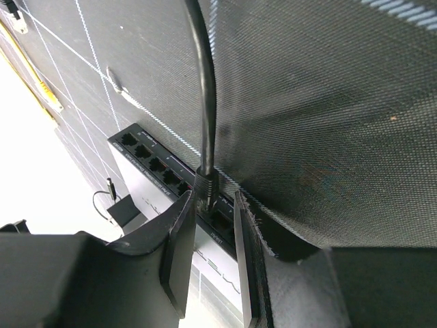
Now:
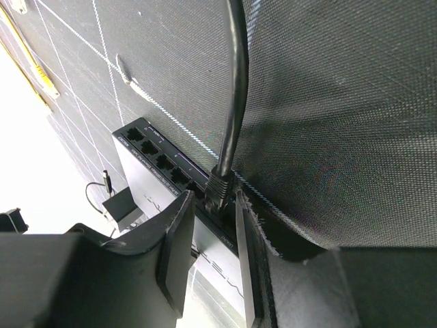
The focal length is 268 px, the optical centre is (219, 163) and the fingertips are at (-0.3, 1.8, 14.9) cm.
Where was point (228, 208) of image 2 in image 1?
[217, 206]
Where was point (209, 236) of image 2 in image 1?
[202, 233]
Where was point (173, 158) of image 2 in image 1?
[165, 160]
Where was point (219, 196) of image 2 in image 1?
[206, 195]
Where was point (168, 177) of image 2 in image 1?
[161, 179]
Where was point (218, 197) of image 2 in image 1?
[205, 196]
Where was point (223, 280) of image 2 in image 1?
[220, 277]
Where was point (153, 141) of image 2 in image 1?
[146, 145]
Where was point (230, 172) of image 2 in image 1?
[213, 171]
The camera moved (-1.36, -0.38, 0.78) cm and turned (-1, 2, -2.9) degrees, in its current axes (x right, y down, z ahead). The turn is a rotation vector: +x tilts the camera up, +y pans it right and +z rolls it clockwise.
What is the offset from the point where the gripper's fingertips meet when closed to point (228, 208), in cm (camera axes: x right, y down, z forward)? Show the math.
Same point in image 1: (217, 206)
Lens distortion: small
With the camera's turn undone = (217, 206) rotated by (1, -2, 2.9) degrees = (206, 201)
Shift in x = 206 - 228 = -22 px
Pixels from centre = 206 - 219 = -13 px
Depth = (focal length * move right - pixels from centre * move ahead) / shift = (268 * (-1.36) - (-13) * 0.78) / (-22) = (-364.48 - (-10.14)) / (-22) = -354.34 / (-22) = 16.1 cm
Right of the camera = (x - centre x) * depth / focal length = (228 - 219) * 16.1 / 268 = 0.5 cm
Down from the camera = (y - centre y) * depth / focal length = (208 - 163) * 16.1 / 268 = 2.7 cm
Offset = (right, down, depth) - fingertips = (0.5, 2.7, 16.1) - (-0.3, 1.8, 14.9) = (0.8, 0.9, 1.2) cm
Would closing now pinch that exact spot? maybe
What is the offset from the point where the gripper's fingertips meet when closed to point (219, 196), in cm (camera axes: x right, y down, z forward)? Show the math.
Same point in image 1: (206, 195)
Lens distortion: small
With the camera's turn undone = (206, 195) rotated by (1, -2, 2.9) degrees = (195, 189)
Shift in x = 195 - 219 = -24 px
Pixels from centre = 195 - 219 = -24 px
Depth = (focal length * move right - pixels from centre * move ahead) / shift = (268 * (-1.36) - (-24) * 0.78) / (-24) = (-364.48 - (-18.72)) / (-24) = -345.76 / (-24) = 14.4 cm
Right of the camera = (x - centre x) * depth / focal length = (219 - 219) * 14.4 / 268 = 0.0 cm
Down from the camera = (y - centre y) * depth / focal length = (196 - 163) * 14.4 / 268 = 1.8 cm
Offset = (right, down, depth) - fingertips = (0.0, 1.8, 14.4) - (-0.3, 1.8, 14.9) = (0.3, 0.0, -0.5) cm
Would closing now pinch that exact spot? yes
